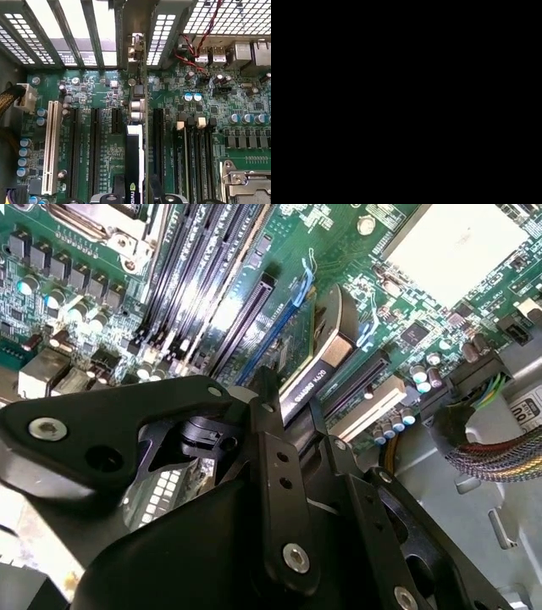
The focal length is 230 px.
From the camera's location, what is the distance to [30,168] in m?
0.212

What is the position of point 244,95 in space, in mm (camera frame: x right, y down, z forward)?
(111, -6, 245)

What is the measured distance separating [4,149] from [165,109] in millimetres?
156

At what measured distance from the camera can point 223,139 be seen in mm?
233

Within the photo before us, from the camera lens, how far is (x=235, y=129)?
0.768 ft

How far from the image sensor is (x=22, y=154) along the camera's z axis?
0.683ft

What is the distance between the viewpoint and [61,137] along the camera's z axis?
22.1 cm

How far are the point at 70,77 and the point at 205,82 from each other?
0.447 feet

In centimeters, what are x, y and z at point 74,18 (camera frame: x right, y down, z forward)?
(-4.2, -5.8, 16.0)

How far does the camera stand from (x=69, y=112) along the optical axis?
224mm

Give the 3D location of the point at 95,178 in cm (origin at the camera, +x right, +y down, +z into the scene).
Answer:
(-3.8, 7.2, 21.3)

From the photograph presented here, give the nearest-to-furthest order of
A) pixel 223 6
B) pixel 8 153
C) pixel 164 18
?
pixel 164 18 < pixel 223 6 < pixel 8 153

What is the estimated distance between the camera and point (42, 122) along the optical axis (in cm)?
21.8

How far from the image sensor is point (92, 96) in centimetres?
23.5

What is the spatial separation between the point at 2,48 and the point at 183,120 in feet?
0.576

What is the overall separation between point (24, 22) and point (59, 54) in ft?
0.177

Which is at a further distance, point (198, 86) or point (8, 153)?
point (198, 86)

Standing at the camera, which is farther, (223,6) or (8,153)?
(8,153)

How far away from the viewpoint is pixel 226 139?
0.752 ft

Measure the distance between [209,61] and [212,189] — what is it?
0.124 metres

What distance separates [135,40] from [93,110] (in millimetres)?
82

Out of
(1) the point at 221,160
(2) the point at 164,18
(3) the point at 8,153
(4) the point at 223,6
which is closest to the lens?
(2) the point at 164,18

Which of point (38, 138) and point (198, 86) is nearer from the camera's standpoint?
point (38, 138)
